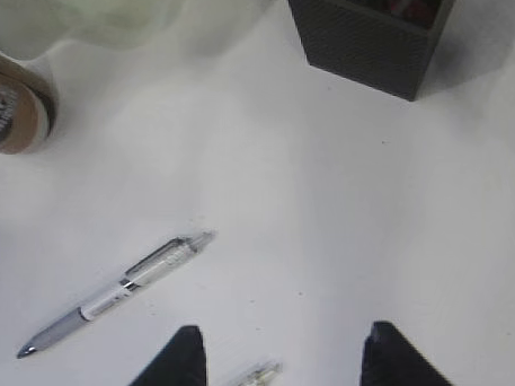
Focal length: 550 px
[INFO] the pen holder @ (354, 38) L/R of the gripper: right
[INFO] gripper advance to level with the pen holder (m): 0.188
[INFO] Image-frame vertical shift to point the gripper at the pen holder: up
